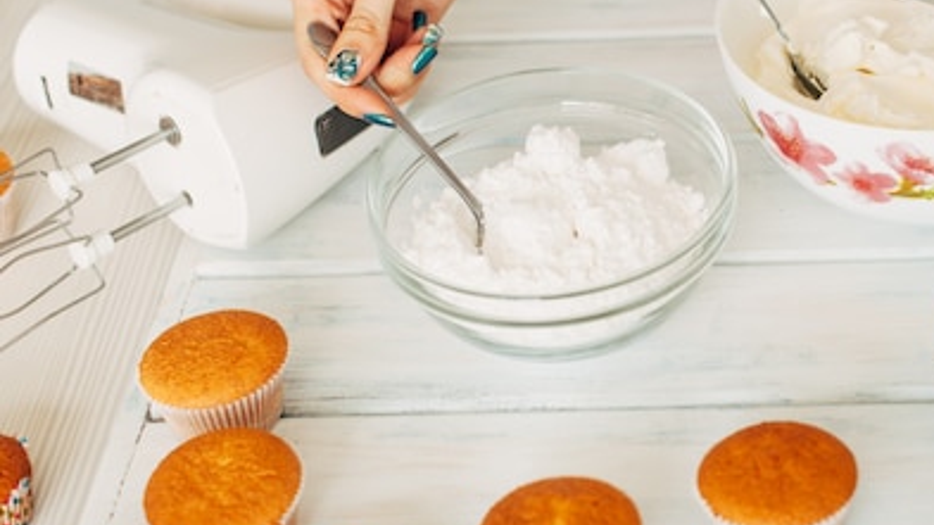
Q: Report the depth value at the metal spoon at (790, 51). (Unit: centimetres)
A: 133.1 centimetres
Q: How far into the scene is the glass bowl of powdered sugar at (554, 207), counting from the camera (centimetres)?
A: 126.4 centimetres
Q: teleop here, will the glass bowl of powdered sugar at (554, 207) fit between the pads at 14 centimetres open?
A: No
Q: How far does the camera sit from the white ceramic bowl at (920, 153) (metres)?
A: 1.252 metres
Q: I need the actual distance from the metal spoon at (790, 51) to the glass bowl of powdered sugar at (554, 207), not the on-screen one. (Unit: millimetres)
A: 159 millimetres
